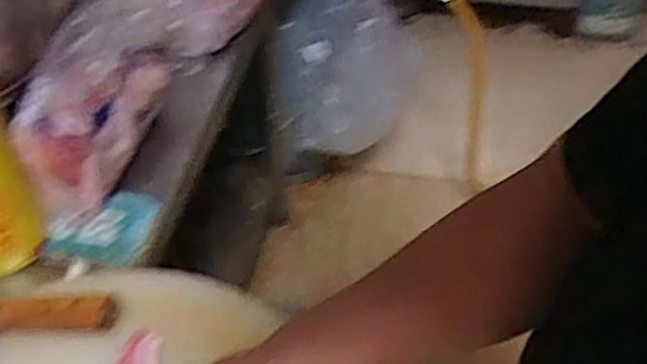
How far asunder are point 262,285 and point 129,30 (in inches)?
33.67

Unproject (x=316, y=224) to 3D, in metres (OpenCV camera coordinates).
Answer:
(-0.020, 0.105, 1.653)

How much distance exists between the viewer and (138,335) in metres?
0.531

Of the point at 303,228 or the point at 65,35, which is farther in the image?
the point at 303,228

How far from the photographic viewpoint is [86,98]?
2.091ft

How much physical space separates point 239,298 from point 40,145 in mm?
235

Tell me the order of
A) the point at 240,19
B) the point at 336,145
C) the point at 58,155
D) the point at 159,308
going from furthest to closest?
1. the point at 336,145
2. the point at 240,19
3. the point at 58,155
4. the point at 159,308

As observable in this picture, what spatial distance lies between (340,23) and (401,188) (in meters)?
0.611

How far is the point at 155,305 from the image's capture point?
1.797 feet

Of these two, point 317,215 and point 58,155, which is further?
point 317,215

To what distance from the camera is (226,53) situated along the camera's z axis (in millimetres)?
869

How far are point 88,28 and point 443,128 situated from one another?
1.383 meters

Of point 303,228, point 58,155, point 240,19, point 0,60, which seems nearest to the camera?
point 58,155

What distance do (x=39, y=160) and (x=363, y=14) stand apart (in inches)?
32.11

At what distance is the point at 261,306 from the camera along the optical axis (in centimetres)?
58.0

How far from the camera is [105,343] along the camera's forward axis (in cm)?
52.1

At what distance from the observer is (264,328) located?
567 millimetres

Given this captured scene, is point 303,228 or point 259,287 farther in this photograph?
point 303,228

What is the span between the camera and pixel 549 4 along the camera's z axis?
200.5 cm

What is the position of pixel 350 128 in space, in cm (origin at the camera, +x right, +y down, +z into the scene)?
(5.5, -11.3, 145.4)

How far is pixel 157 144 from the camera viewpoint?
0.770 meters

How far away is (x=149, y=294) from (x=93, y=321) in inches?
2.03

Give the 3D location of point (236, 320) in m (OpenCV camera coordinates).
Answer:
(-0.075, 0.117, 0.564)
